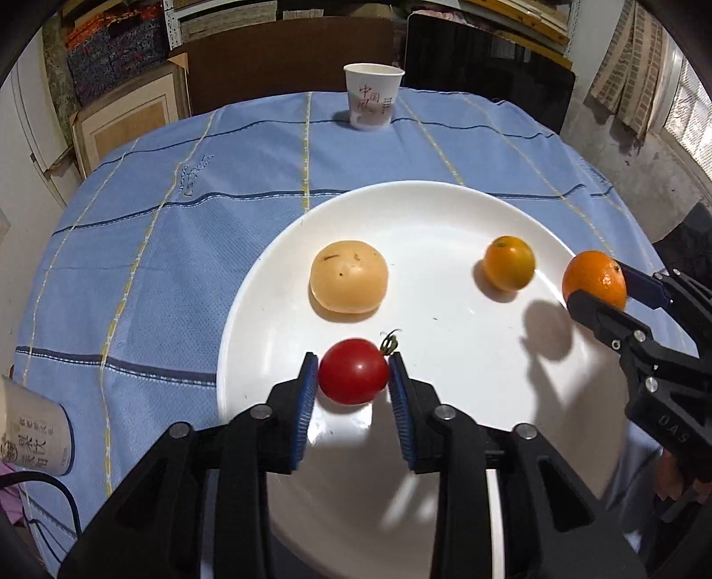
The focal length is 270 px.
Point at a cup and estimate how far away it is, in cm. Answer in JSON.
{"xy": [373, 96], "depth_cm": 25.6}
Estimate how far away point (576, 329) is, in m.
0.153
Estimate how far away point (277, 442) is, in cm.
6.8
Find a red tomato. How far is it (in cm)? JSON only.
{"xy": [354, 371], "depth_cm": 10.3}
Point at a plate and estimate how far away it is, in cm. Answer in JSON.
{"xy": [445, 209], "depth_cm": 18.7}
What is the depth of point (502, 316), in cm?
16.4
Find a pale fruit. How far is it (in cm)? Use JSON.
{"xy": [348, 276], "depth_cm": 13.7}
